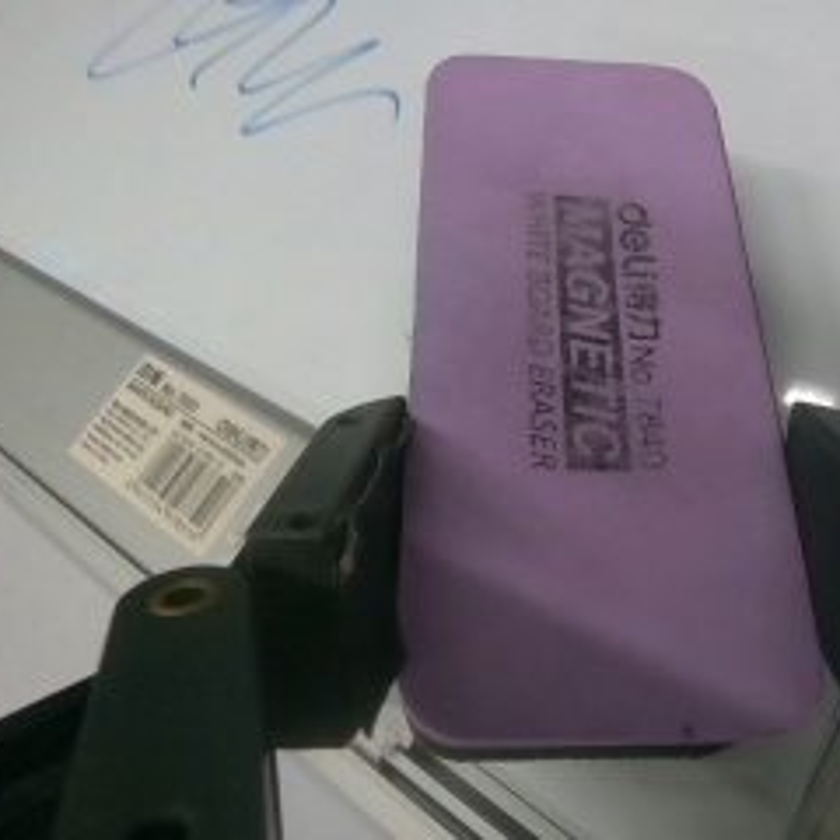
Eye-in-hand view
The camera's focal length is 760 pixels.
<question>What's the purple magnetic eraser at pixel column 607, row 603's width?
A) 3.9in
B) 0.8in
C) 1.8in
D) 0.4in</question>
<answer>C</answer>
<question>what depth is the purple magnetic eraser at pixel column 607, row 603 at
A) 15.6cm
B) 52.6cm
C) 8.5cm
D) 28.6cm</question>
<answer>C</answer>
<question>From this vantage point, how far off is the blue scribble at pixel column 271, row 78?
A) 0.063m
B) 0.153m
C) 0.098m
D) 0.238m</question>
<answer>D</answer>
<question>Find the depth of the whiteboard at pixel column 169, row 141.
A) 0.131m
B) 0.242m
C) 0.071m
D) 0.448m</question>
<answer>B</answer>
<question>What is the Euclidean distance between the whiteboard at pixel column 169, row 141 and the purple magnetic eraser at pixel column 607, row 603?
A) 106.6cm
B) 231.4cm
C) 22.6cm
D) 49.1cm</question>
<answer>C</answer>
